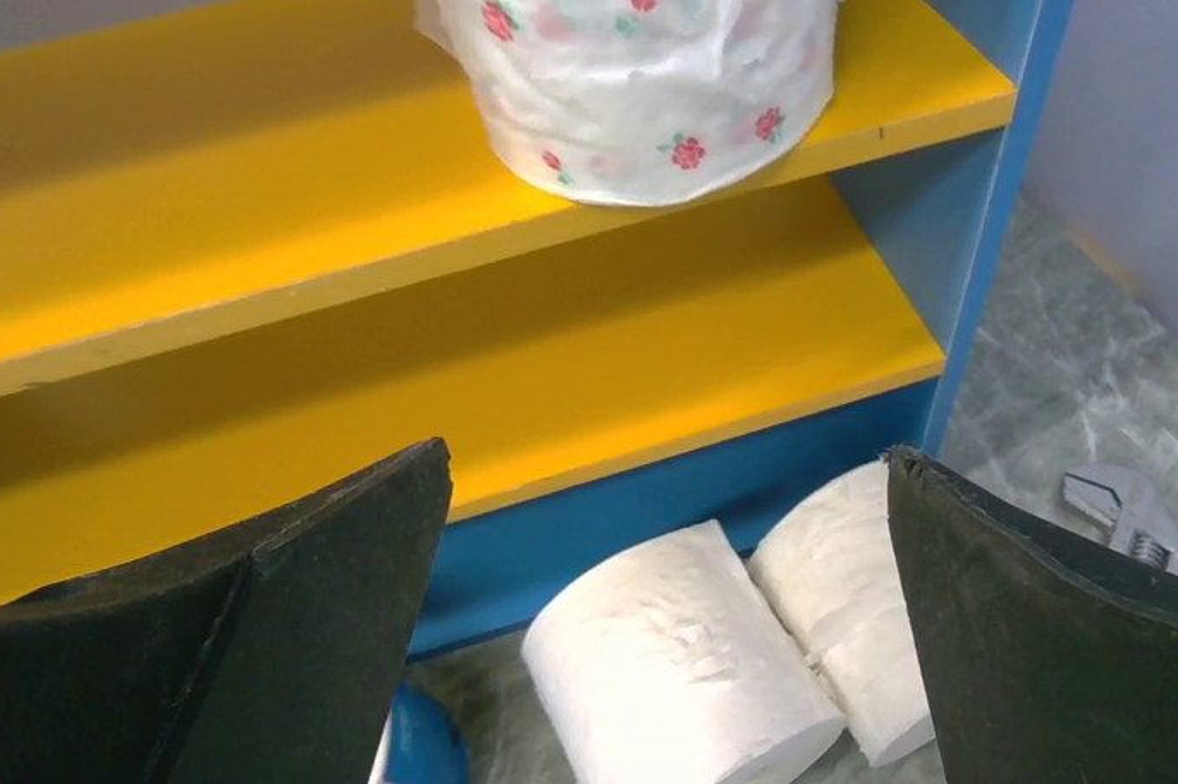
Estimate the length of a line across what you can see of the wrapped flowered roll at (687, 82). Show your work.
Actual size: about 10.3 cm
Edges: (472, 82), (833, 82)
Size in the image = 833 - 472 = 361 px
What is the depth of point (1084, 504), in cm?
42.1
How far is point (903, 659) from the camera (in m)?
0.30
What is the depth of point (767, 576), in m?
0.35
